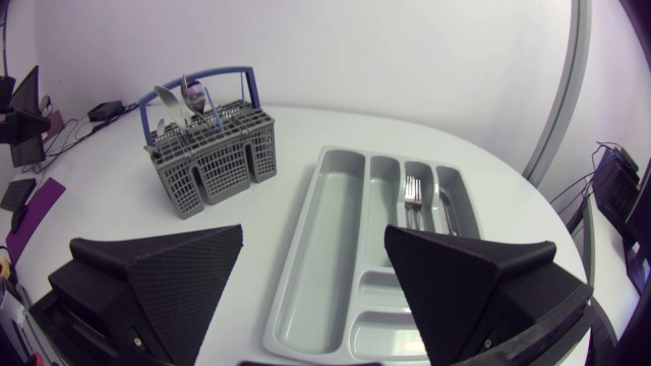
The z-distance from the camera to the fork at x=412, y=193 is 41 cm.
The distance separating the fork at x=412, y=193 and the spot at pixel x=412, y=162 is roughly 6 cm.
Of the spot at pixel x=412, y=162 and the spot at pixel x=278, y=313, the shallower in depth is the spot at pixel x=278, y=313.
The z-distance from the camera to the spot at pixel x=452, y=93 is 62 cm.
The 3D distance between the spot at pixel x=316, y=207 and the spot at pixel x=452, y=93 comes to 58 cm.
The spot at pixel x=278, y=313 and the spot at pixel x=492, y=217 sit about 44 cm from each other.
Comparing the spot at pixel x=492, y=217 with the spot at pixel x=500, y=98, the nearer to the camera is the spot at pixel x=492, y=217.
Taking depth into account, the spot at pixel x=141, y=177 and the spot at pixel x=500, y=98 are 109 cm apart.
